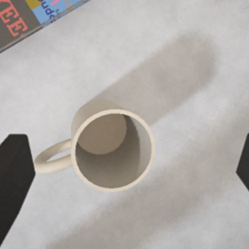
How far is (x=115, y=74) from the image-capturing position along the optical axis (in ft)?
0.862

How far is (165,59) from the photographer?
272 mm

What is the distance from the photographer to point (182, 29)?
27.0 centimetres

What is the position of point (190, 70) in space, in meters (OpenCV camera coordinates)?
(0.078, -0.063, 0.281)

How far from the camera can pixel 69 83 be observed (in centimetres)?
25.4

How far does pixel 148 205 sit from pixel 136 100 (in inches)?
5.29

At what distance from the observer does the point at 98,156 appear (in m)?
0.264

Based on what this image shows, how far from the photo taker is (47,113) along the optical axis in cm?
25.4

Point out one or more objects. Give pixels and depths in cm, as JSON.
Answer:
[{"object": "mug", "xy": [103, 148], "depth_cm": 27.1}]

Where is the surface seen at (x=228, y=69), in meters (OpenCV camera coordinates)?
(0.127, -0.067, 0.292)

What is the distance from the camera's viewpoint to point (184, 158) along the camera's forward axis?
0.986 feet

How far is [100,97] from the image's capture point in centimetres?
26.4
